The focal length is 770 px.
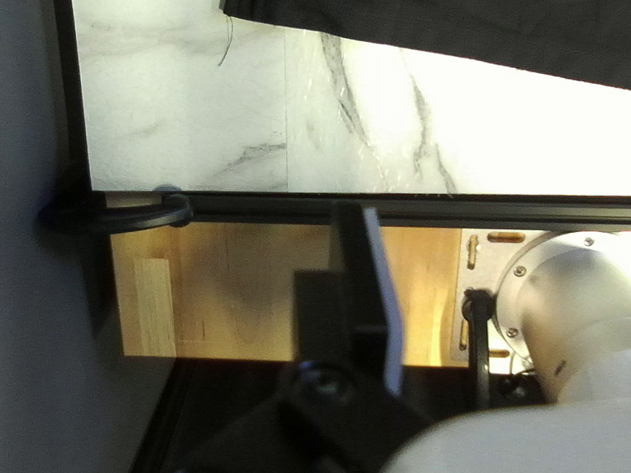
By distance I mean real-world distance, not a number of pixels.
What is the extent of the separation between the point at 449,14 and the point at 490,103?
73 mm

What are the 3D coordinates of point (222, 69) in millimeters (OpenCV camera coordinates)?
(-69, -123, 582)

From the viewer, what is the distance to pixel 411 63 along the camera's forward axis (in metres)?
0.575

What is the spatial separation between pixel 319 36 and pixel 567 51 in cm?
17.2

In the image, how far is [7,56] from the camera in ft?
1.741

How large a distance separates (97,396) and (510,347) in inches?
14.93

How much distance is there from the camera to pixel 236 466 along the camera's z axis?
0.100 m

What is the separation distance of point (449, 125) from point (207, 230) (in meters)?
0.207

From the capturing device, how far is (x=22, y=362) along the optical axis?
1.869ft

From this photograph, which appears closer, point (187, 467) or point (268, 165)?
point (187, 467)

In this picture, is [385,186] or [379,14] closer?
[379,14]

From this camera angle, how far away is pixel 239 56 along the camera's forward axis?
0.578 metres

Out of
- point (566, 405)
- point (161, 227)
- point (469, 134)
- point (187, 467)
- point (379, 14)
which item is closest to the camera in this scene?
point (187, 467)

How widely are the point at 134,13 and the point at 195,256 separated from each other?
0.200 metres

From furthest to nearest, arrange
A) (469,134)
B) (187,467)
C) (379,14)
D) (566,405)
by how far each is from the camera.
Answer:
(469,134) > (379,14) > (566,405) > (187,467)

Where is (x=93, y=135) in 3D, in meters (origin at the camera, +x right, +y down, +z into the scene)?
(-0.172, -0.078, 0.607)

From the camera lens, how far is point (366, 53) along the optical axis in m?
0.574

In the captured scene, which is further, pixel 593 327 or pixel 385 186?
pixel 385 186

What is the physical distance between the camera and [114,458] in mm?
799

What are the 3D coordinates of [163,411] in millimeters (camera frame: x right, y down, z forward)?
(-187, 215, 965)

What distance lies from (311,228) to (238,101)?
11.7 centimetres

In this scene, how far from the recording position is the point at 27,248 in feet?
1.882

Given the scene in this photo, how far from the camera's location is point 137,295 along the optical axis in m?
0.674
